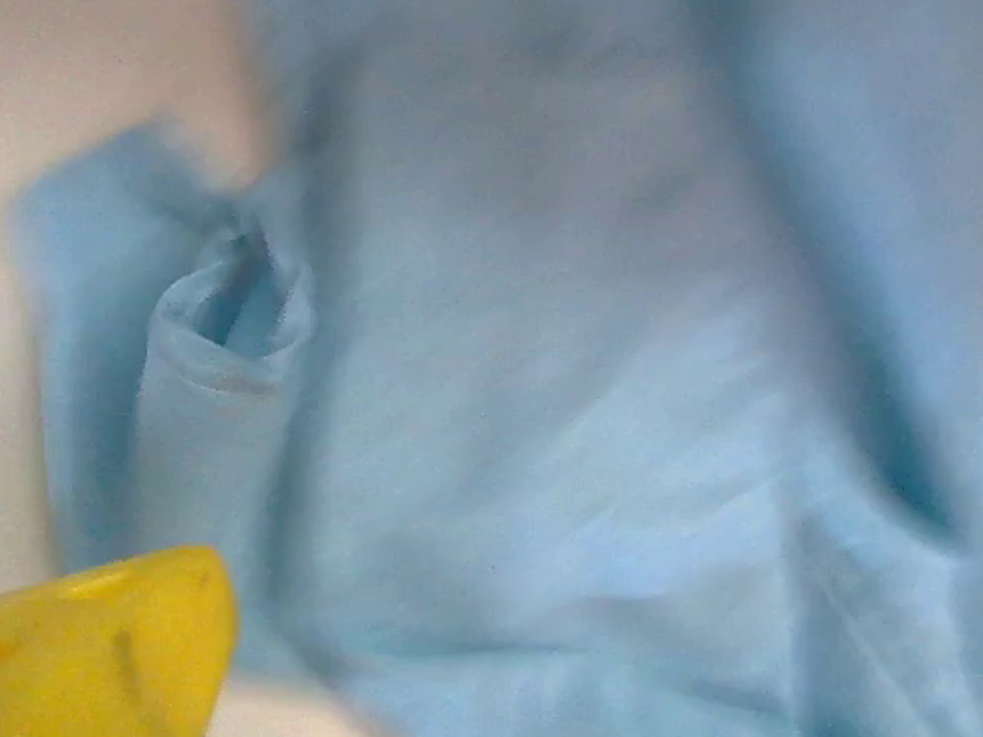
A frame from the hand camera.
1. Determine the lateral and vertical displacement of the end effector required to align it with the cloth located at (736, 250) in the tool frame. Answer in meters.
It's 0.041 meters to the right and 0.027 meters down in the gripper's frame.
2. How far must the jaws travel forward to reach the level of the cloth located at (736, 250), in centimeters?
Looks like 16.8 centimeters.
